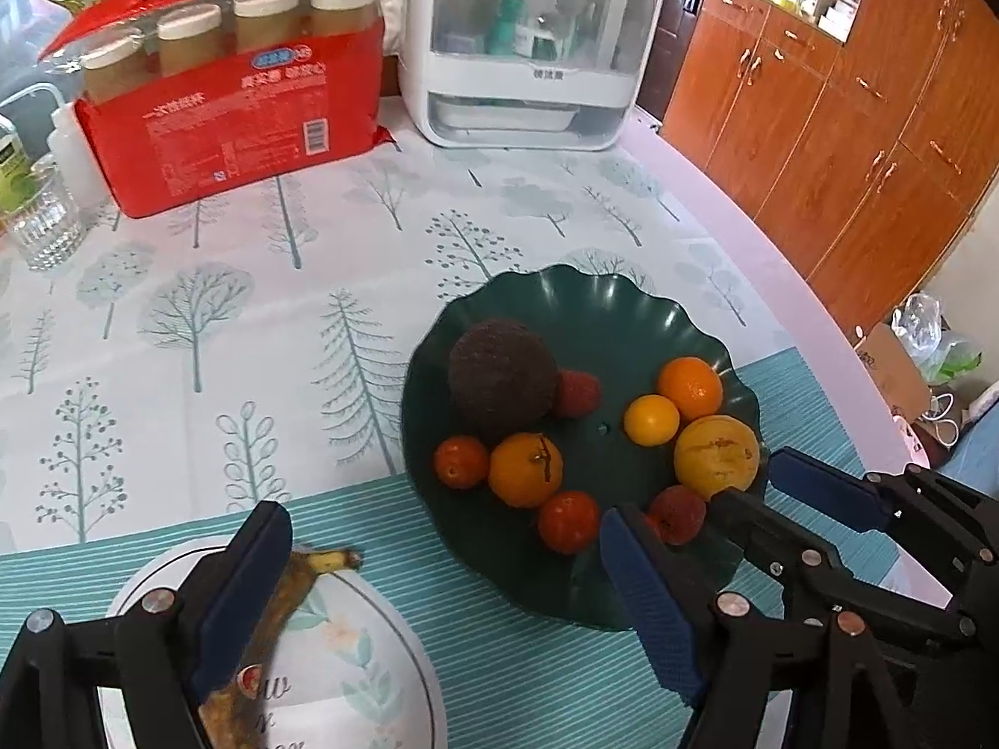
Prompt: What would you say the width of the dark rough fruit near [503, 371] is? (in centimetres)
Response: 5.8 cm

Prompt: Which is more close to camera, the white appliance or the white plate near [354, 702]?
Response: The white plate

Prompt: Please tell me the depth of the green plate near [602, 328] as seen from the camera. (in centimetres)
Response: 31.0 cm

